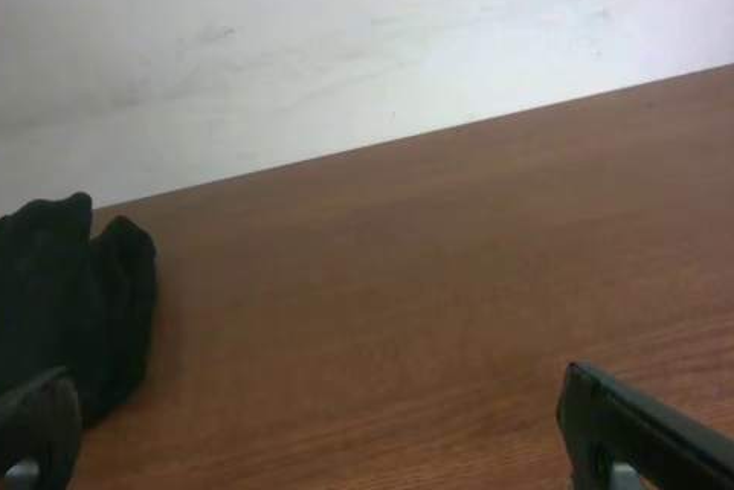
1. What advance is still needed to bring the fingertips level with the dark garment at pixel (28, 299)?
Still 185 millimeters.
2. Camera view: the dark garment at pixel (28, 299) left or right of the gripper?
I'd say left.
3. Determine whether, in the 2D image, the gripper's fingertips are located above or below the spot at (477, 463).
The gripper's fingertips appear above the spot at (477, 463) in the 2D image.
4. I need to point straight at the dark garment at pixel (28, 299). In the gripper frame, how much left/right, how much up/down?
Move the gripper 186 millimeters left and 112 millimeters down.
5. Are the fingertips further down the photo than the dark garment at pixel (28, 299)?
Yes.
